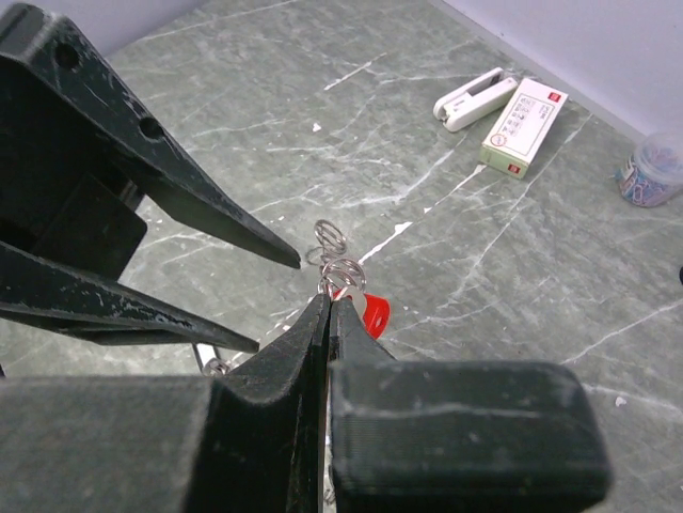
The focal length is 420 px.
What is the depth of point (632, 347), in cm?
39.4
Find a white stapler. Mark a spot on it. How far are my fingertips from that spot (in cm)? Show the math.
Where the fingertips would meet: pixel (340, 301), depth ≈ 14.9 cm
White stapler: pixel (489, 91), depth ≈ 50.3 cm
Forward = object depth - fingertip depth = 50.3 - 14.9 = 35.4 cm
Right of the fingertips ≈ 17.2 cm
Down from the fingertips ≈ -21.2 cm
Distance = √(forward² + right² + down²) = √(35.4² + 17.2² + (-21.2)²) = 44.7 cm
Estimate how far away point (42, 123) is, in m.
0.14
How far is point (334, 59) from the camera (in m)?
0.58
